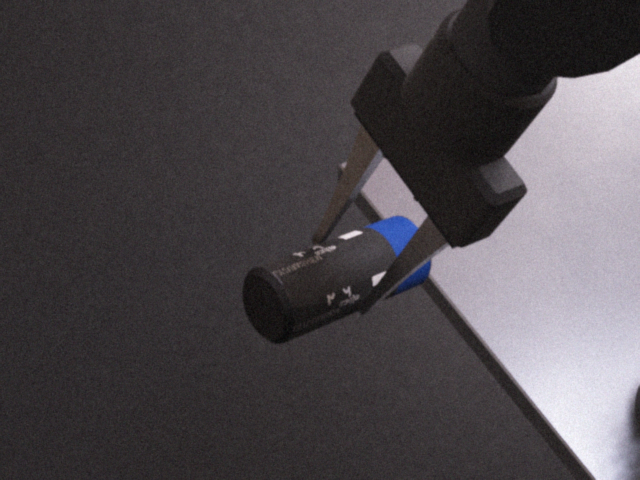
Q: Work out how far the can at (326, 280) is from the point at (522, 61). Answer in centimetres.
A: 23.5
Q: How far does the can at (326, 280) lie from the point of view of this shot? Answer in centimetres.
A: 77.2
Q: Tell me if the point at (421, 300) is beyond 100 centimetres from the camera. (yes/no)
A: Yes.
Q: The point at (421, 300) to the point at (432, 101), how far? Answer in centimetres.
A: 120.4
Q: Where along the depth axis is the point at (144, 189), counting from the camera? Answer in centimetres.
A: 192.8
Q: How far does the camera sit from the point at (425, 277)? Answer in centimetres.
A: 83.5
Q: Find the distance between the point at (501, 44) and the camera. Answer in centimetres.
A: 58.3
